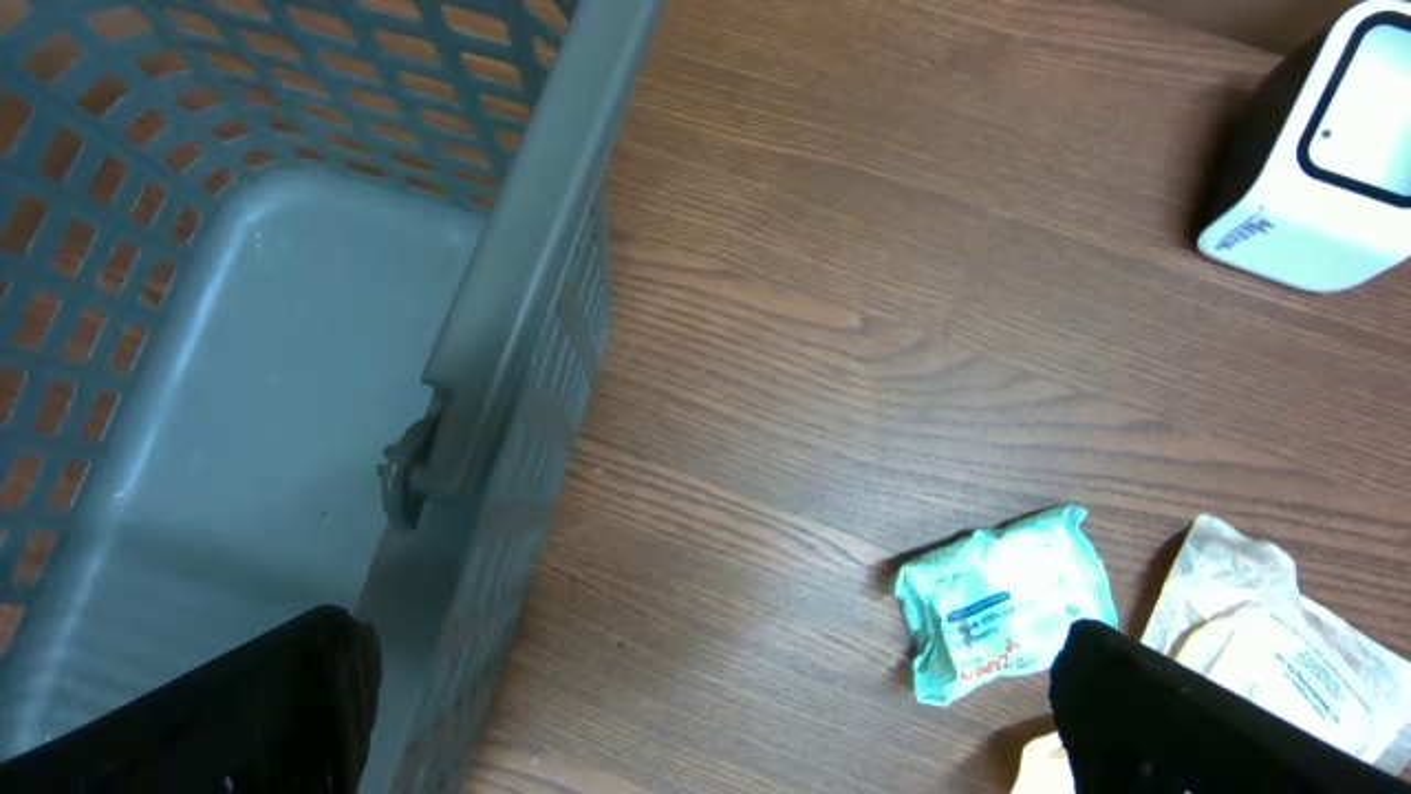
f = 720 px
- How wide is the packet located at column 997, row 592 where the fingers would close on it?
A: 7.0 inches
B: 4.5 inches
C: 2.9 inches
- C
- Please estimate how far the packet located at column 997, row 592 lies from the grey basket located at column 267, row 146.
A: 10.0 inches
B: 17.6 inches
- B
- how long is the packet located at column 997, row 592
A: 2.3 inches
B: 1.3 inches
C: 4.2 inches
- C
